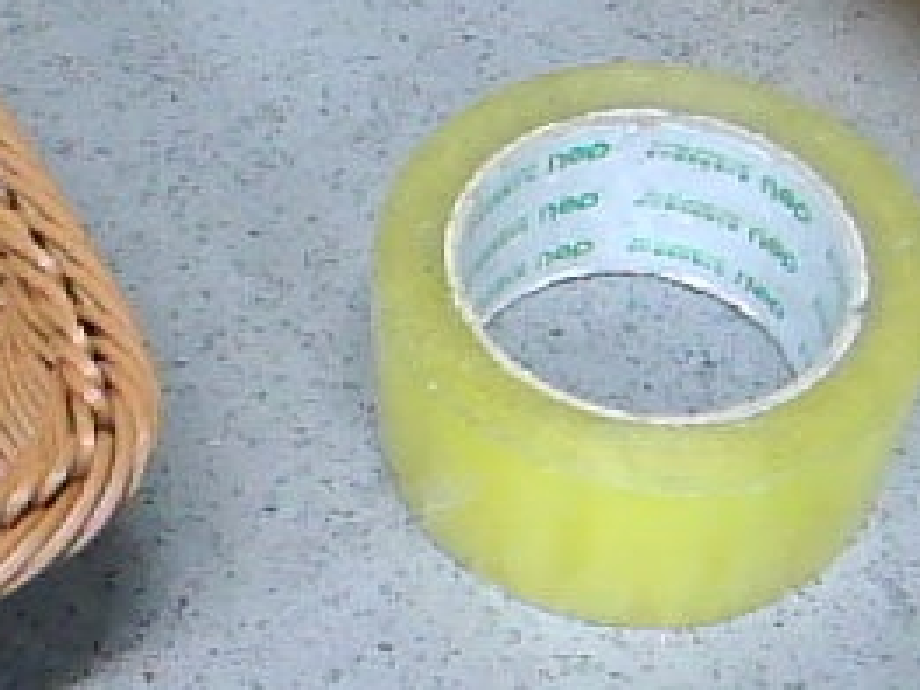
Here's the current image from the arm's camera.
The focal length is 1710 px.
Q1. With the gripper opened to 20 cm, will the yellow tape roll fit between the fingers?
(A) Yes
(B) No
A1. (A) Yes

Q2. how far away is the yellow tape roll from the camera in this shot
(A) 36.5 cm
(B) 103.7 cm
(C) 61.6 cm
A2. (A) 36.5 cm

